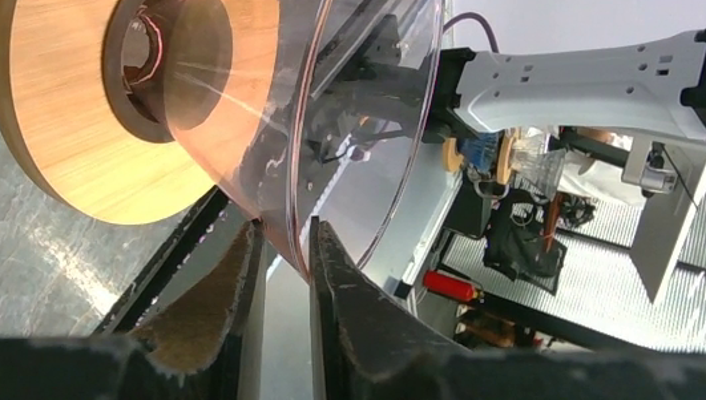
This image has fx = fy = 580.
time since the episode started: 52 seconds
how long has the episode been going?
it's been going for 52 seconds.
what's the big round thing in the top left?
a wooden disc with a hole in it
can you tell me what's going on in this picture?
a gripper with dark fingers is at the rim of a clear cone-shaped piece by a round wooden disc, with a white robot arm and a cluttered workspace behind.
For my depth test, please say which of point <633, 302> and the point at <79, 47> is the farther object.
point <633, 302>
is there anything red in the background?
yes, there is
